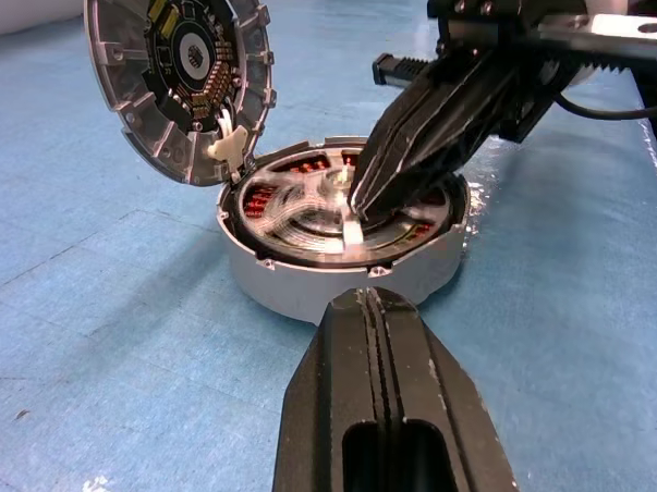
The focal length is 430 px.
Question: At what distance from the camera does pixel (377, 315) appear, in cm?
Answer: 8 centimeters

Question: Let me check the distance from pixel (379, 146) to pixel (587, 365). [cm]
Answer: 10 centimeters

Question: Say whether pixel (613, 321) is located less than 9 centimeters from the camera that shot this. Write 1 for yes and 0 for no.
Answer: 0

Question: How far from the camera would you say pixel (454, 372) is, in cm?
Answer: 7 centimeters

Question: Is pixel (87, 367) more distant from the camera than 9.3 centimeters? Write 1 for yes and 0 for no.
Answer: 1

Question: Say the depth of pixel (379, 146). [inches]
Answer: 6 inches

